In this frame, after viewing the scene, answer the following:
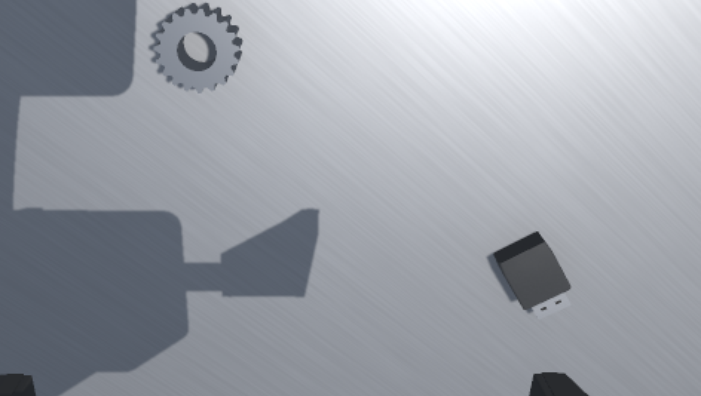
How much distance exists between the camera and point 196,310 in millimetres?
249

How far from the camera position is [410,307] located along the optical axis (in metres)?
0.26

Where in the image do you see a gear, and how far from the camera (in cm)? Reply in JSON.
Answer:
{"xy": [187, 64], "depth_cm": 19.4}

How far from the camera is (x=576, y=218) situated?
9.61 inches

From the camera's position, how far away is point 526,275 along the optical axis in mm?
243

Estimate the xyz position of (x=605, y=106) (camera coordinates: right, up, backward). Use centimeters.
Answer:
(9.0, 3.3, -22.4)

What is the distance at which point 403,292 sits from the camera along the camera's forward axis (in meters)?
0.25

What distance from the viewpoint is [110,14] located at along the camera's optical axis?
0.19 metres

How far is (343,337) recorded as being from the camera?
261mm

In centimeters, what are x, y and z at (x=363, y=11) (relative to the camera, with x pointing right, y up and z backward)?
(0.4, 6.3, -20.1)

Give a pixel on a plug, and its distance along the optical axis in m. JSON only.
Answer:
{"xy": [533, 275], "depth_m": 0.244}

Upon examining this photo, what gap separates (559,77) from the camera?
21.8 centimetres
